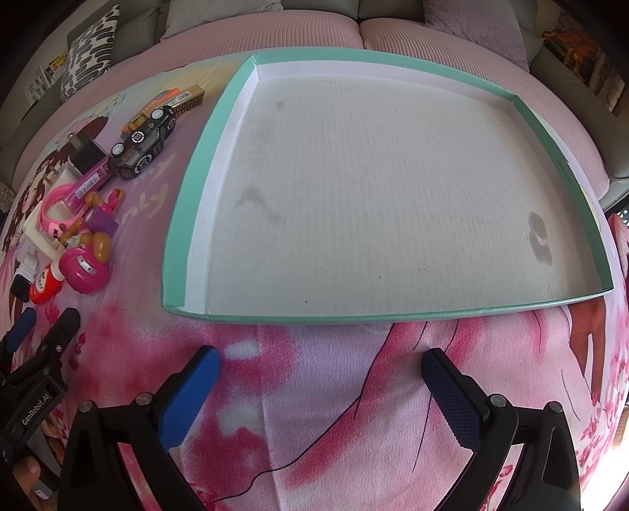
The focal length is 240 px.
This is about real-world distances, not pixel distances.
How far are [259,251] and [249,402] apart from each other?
7.2cm

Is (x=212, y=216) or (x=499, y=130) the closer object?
(x=212, y=216)

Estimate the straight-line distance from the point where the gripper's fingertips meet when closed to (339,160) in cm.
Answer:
10.6

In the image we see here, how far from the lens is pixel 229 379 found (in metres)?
0.10

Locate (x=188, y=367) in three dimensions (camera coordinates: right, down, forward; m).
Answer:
(-0.053, 0.036, 0.083)

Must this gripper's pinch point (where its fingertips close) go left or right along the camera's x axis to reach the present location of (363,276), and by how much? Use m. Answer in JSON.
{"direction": "right", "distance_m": 0.020}

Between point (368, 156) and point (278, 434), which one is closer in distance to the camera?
point (278, 434)

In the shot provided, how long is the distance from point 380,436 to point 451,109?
250 millimetres

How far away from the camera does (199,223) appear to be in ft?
0.36

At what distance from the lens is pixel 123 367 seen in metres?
0.10

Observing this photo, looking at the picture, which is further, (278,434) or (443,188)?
(443,188)

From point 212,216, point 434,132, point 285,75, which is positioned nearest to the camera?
point 212,216

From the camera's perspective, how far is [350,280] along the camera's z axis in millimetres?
110

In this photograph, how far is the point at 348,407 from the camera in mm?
95

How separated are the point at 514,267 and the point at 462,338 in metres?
0.06

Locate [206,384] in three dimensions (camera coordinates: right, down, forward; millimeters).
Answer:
(-48, 46, 89)

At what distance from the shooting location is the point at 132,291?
11.2cm

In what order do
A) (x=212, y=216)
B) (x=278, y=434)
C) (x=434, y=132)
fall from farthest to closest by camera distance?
(x=434, y=132) → (x=212, y=216) → (x=278, y=434)

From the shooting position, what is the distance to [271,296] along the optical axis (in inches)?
4.30

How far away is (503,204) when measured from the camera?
0.12 metres

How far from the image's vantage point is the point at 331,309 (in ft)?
0.35

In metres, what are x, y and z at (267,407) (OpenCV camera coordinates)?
(-0.023, 0.057, 0.095)

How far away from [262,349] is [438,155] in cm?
15.9

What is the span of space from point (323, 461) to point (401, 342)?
0.07 metres

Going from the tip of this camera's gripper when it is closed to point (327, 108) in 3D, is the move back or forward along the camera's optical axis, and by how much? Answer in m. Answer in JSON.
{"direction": "forward", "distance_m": 0.020}

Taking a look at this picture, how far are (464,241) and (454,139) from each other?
0.09 m

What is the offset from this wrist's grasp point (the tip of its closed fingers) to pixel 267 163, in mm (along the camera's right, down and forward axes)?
(-32, -106, 3)
